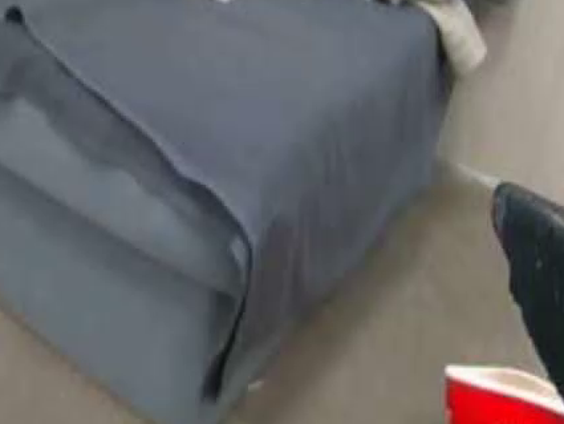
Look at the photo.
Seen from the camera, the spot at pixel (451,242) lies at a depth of 1.08 m.
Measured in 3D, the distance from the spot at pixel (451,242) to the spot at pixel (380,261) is 0.14 m.
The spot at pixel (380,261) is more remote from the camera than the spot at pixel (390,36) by 0.20 m.
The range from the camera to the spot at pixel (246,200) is 0.51 m.
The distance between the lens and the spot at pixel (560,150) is 1.19 m.
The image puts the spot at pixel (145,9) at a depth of 0.70 m.
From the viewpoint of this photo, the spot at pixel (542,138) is 1.19 m away.
